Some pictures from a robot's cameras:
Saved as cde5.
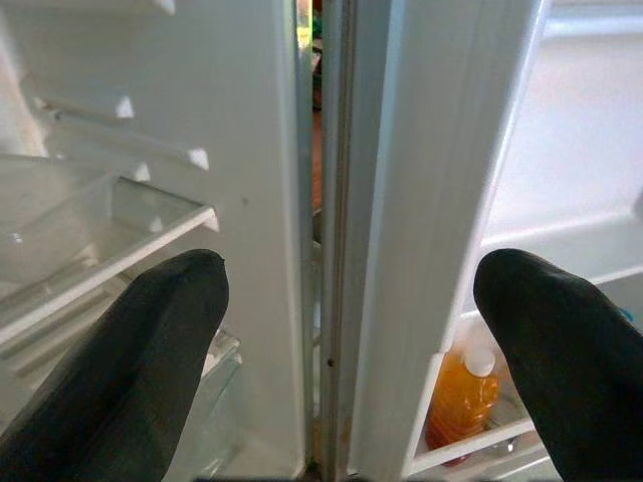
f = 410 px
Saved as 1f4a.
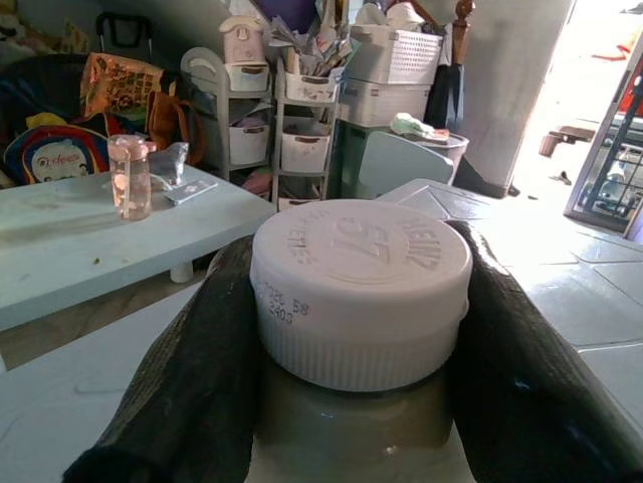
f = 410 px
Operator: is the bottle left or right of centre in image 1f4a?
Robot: left
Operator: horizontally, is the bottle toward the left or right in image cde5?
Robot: right
